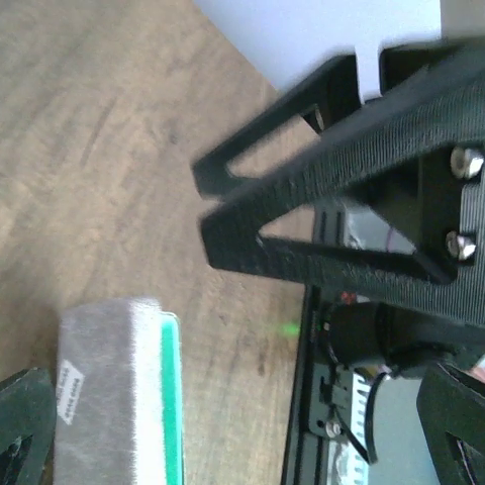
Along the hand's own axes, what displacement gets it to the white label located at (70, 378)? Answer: left 8.4 centimeters, then down 7.3 centimeters, then forward 8.1 centimeters
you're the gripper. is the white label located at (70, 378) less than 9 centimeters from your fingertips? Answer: no
